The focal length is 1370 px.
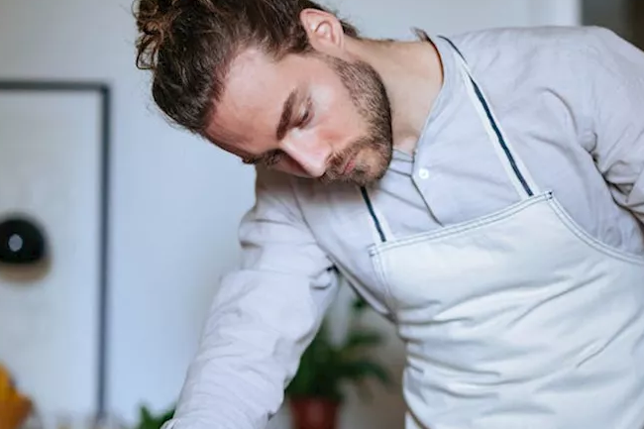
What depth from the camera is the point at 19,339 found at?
3.66 metres

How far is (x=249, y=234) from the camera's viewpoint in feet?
6.47

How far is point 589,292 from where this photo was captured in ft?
6.12

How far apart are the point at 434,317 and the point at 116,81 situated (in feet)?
6.70

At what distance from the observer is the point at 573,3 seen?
3626 millimetres

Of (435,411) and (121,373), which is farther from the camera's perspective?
(121,373)

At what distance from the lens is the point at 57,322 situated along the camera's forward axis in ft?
12.0

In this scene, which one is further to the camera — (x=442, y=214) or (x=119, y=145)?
(x=119, y=145)

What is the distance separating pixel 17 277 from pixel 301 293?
6.38ft

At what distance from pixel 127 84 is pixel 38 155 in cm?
30

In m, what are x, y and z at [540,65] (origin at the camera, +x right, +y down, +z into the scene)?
(0.29, -0.20, 1.82)

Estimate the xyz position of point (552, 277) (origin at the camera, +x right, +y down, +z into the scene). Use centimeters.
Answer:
(31, 9, 185)

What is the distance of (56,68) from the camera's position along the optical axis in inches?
147

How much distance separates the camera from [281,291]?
188 cm

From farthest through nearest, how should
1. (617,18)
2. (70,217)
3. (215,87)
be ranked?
(617,18) > (70,217) > (215,87)

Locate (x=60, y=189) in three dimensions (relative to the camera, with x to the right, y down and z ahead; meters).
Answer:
(-0.70, -0.07, 3.69)

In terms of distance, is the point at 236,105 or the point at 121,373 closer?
the point at 236,105

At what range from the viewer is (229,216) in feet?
12.1

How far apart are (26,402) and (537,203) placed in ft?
6.54

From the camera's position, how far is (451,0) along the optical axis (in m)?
3.67

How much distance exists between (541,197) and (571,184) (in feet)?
0.15

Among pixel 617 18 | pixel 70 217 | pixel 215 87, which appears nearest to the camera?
pixel 215 87

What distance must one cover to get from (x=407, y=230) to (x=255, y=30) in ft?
1.25
